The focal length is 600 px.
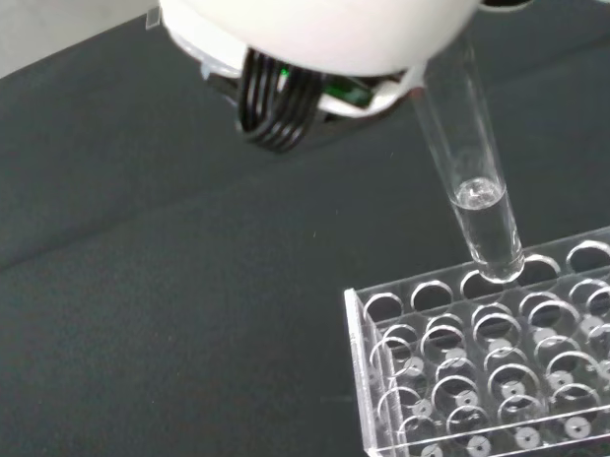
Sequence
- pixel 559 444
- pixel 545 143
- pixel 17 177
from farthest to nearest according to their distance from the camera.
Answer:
1. pixel 17 177
2. pixel 545 143
3. pixel 559 444

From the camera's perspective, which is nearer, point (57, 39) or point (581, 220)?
point (581, 220)

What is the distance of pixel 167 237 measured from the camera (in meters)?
0.478

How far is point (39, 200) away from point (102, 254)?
124mm

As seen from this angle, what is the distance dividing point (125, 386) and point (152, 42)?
41.1cm

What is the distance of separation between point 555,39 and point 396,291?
10.64 inches

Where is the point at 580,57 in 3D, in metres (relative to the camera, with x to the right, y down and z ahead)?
(0.195, -0.121, 0.430)

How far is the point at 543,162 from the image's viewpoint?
0.390m

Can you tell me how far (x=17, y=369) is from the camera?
17.86 inches

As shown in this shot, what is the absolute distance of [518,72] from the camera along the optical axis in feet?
1.455

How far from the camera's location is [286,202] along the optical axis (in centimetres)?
45.2

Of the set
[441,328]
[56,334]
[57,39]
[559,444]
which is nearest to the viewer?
[559,444]

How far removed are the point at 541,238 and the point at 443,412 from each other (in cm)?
12.1

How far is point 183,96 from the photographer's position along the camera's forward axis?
587mm

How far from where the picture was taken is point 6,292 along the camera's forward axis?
51.1 centimetres

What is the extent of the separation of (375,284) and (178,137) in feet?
0.856

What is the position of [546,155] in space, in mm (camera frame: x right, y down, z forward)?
(156, -48, 392)

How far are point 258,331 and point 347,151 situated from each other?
157 mm

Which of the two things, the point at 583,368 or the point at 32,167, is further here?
the point at 32,167

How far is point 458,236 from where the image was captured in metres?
0.380

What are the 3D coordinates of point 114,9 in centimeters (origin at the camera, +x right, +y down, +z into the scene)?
(-23.6, -27.3, 75.7)

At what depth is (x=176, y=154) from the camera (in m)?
0.536

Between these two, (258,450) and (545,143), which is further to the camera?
(545,143)
